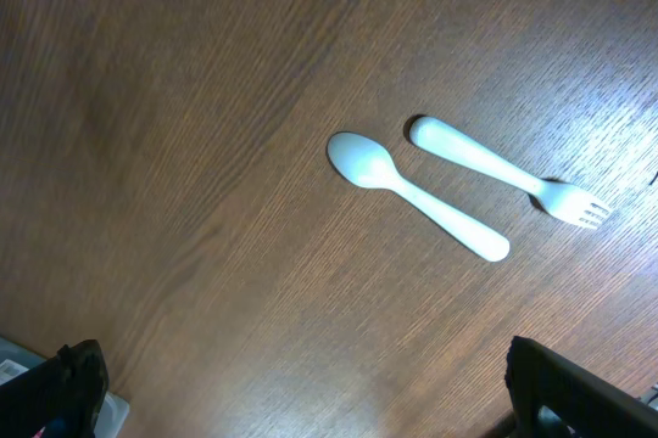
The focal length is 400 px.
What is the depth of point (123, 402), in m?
0.402
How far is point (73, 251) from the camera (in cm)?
34.7
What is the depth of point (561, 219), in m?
0.292
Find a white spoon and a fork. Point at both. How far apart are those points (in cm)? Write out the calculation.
White spoon: at (361, 158), depth ~ 28.2 cm
Fork: at (572, 205), depth ~ 27.7 cm
Gap in the image plane ~ 15.2 cm
Depth gap = 28.2 - 27.7 = 0.5 cm
Total distance = sqrt(gap in the image plane**2 + depth gap**2) = sqrt(15.2**2 + 0.5**2) = 15.2 cm
